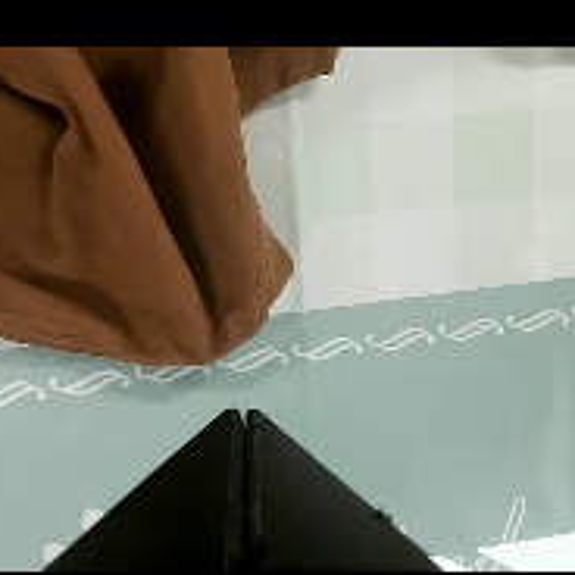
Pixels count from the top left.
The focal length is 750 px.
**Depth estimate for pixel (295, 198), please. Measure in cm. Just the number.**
31.6

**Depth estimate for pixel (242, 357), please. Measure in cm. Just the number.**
32.0

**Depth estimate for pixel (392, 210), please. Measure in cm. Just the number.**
32.8

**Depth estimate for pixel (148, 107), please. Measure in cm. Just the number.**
26.7

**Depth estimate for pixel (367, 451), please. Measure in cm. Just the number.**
34.0

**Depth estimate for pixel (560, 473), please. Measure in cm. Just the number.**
36.7

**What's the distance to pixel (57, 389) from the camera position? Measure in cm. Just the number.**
30.0

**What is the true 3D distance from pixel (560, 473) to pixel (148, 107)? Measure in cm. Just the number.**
25.9

